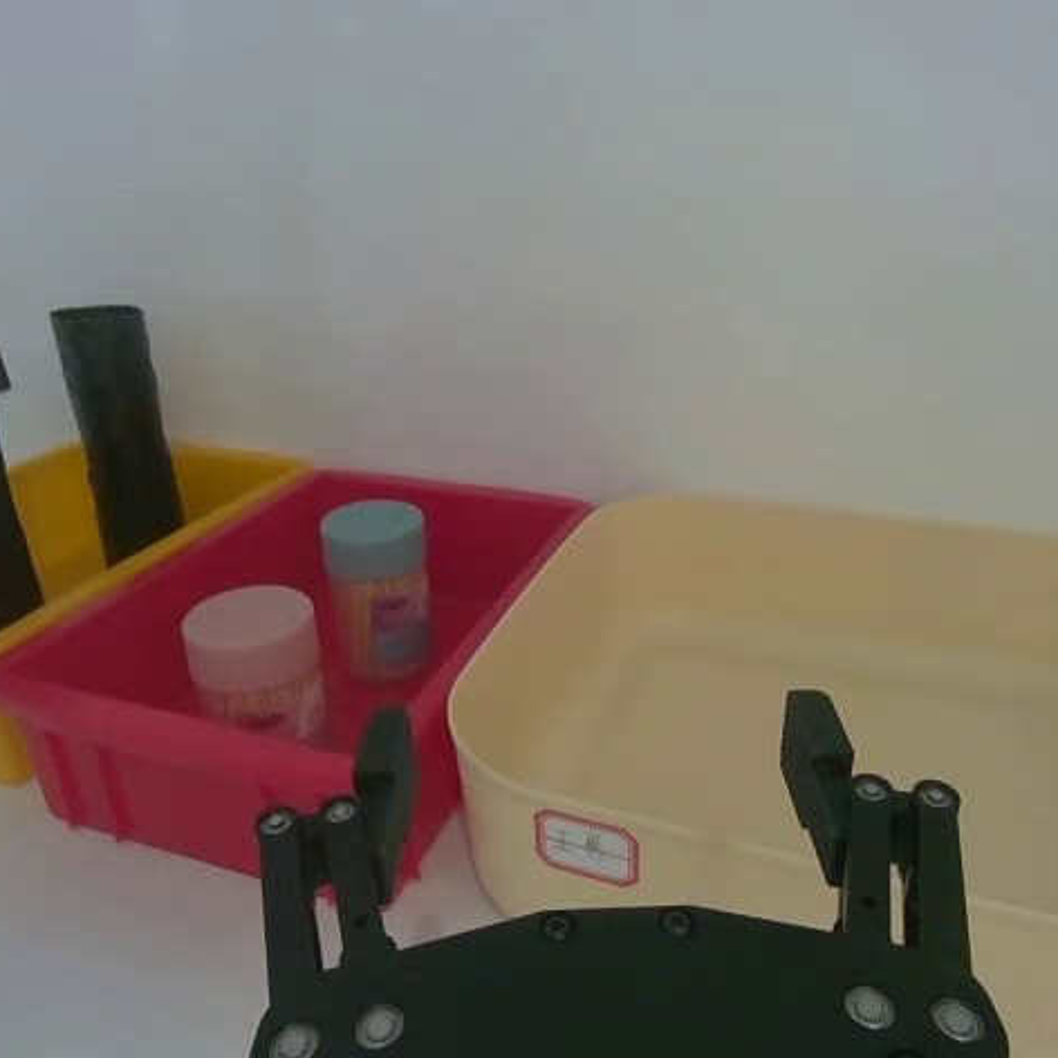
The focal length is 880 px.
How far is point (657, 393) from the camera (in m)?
0.460
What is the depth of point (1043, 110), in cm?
35.7
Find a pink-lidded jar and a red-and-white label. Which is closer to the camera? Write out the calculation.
Pink-lidded jar: at (254, 648), depth ~ 32.2 cm
Red-and-white label: at (592, 850), depth ~ 25.8 cm
Depths: 25.8 < 32.2
Answer: red-and-white label
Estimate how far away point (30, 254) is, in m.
0.549
